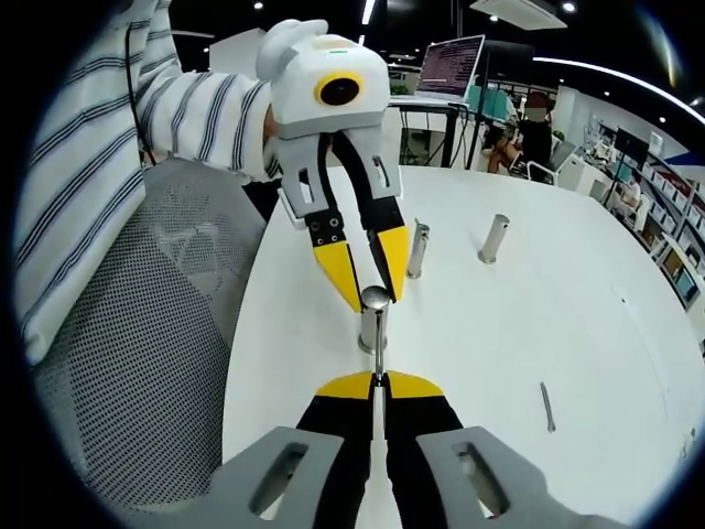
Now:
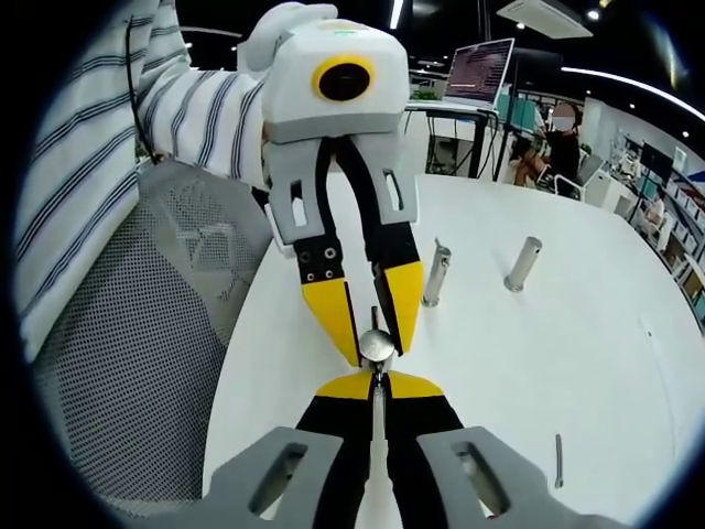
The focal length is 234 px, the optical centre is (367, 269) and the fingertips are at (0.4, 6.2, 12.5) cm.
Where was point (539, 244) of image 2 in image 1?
[506, 220]
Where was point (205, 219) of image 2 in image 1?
[200, 217]
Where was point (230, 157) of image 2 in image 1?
[232, 150]
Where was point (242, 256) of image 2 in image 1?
[236, 252]
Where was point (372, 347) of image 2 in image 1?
[372, 299]
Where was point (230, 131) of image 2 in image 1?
[231, 127]
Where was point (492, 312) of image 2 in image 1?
[469, 280]
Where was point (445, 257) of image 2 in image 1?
[424, 232]
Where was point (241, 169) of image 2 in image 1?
[242, 161]
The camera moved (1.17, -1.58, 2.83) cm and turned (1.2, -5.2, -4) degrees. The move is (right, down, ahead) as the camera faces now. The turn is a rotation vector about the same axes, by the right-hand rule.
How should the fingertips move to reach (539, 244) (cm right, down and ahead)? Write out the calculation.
Same point in image 1: (506, 220)
Lens distortion: too large to triangulate
Estimated depth ~ 18.9 cm
Right of the camera ~ 17.3 cm
Down from the camera ~ -2.6 cm
Offset = (right, down, depth) - fingertips = (17.3, -2.6, 18.9) - (0.4, 6.2, 12.5) = (16.9, -8.8, 6.4) cm
Is that point where the fingertips would close? no
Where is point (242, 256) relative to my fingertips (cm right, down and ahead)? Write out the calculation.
Same point in image 1: (236, 252)
Lens distortion: too large to triangulate
Estimated depth ~ 25.7 cm
Right of the camera ~ -15.2 cm
Down from the camera ~ -1.7 cm
Offset = (right, down, depth) - fingertips = (-15.2, -1.7, 25.7) - (0.4, 6.2, 12.5) = (-15.6, -7.9, 13.2) cm
Is that point where the fingertips would close? no
